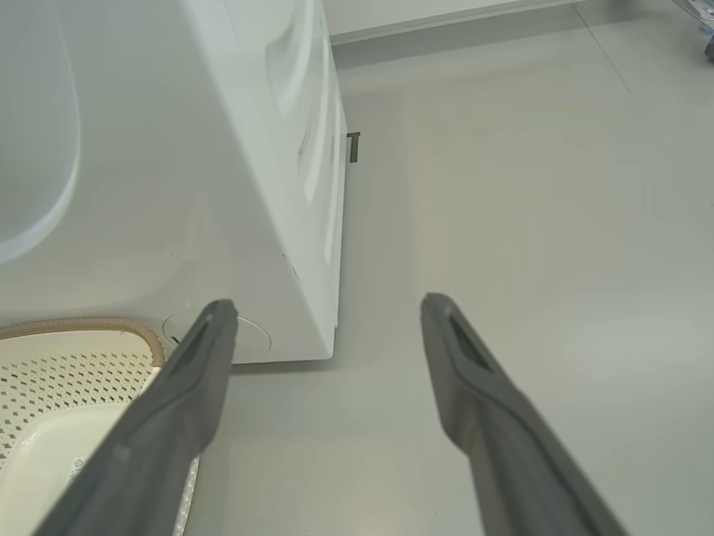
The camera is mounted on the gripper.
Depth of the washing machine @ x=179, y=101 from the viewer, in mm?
~253 millimeters

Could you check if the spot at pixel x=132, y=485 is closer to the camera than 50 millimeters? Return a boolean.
false

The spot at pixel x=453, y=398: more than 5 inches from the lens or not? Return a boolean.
false

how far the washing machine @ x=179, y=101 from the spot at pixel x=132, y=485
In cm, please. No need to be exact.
~24 centimeters

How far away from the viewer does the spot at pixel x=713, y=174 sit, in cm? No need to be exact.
~60 centimeters

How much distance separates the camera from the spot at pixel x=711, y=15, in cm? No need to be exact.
~72 centimeters

